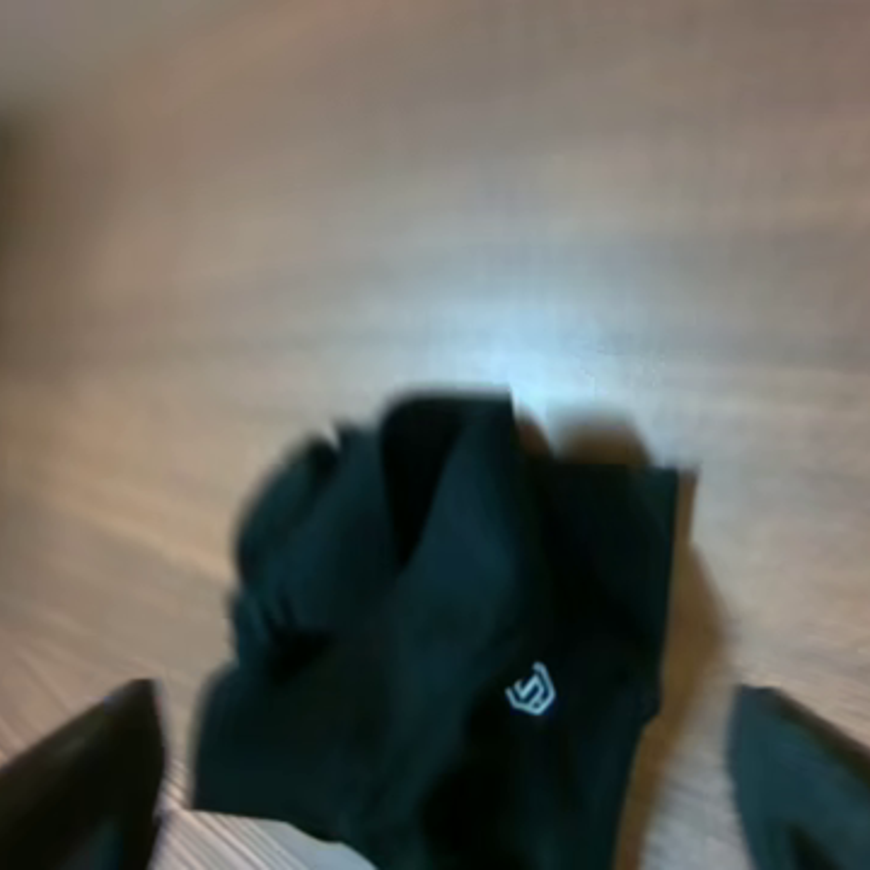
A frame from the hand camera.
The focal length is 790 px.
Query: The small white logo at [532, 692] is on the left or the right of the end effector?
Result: Right.
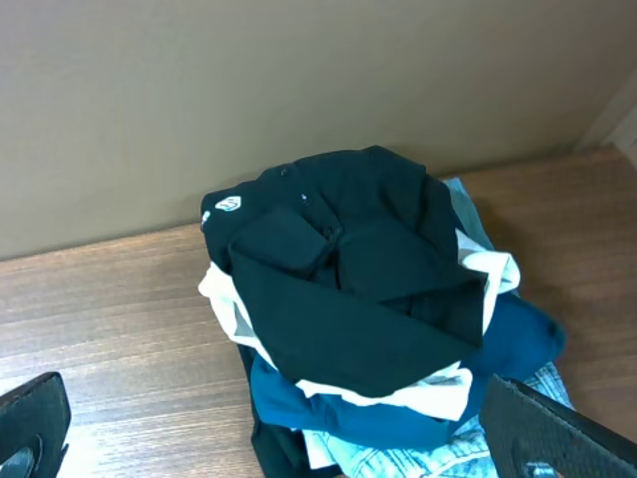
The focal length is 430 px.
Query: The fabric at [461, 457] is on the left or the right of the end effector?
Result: Right.
